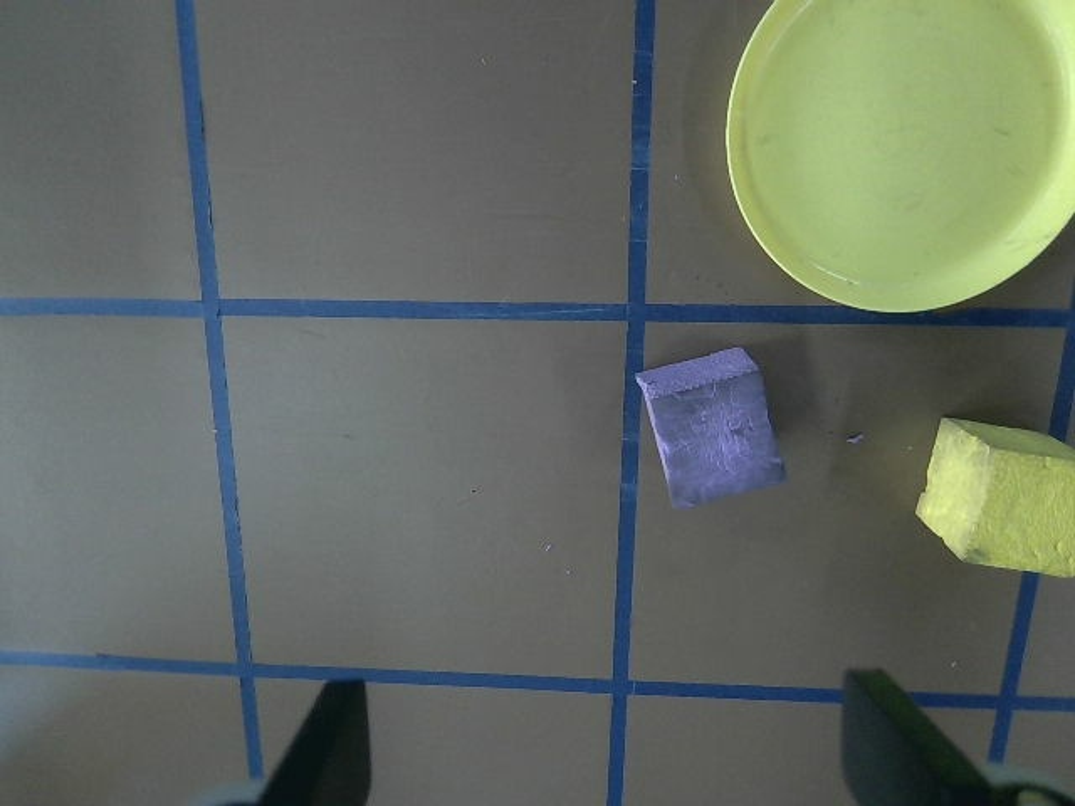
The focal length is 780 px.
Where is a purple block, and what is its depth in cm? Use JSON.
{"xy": [711, 430], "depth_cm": 39.2}
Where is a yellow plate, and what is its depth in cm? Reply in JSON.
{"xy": [907, 145], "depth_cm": 40.0}
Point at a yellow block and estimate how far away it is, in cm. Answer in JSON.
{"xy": [1003, 497], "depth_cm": 38.5}
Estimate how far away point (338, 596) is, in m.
0.49
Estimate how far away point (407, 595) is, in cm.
49.1
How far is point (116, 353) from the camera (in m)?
0.46
